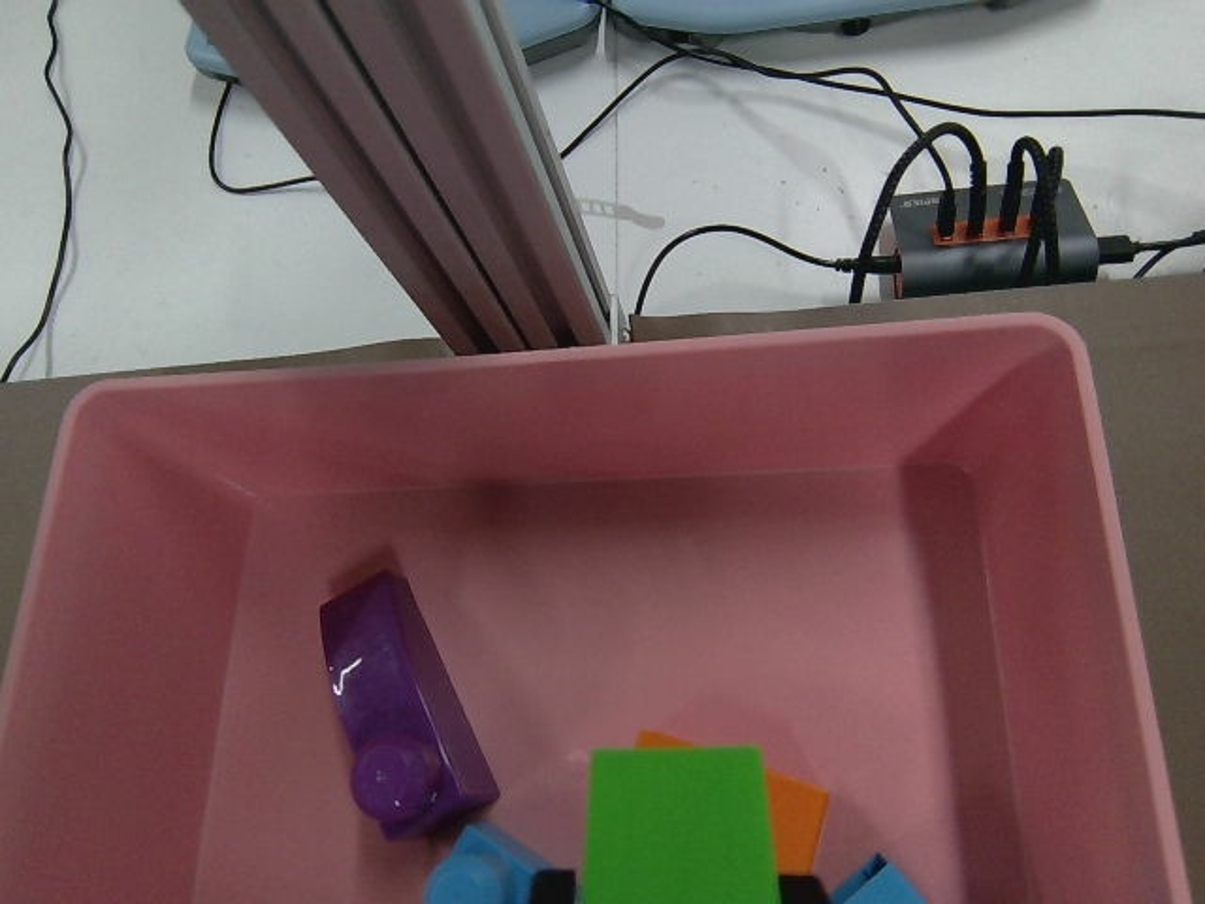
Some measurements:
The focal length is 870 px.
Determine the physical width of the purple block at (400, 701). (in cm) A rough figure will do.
about 4 cm
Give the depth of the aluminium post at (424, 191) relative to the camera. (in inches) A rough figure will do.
about 10 in
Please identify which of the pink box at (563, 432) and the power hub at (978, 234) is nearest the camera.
the pink box
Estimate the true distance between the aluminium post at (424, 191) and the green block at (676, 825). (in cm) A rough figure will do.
about 18 cm
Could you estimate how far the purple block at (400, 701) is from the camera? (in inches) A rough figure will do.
about 12 in
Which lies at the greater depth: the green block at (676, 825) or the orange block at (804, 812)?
the orange block
